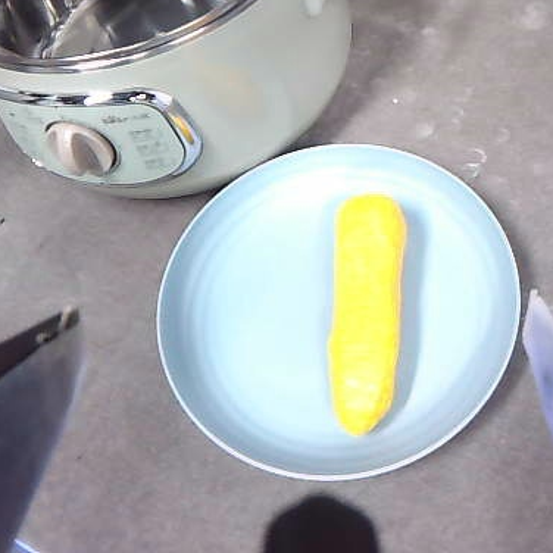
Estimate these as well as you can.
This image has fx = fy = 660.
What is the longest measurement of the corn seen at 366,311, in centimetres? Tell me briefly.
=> Looks like 12.8 cm.
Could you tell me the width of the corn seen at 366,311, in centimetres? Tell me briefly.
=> 3.5 cm wide.
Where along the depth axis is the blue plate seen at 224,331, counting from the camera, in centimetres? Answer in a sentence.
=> It's roughly 37.8 cm from the lens.
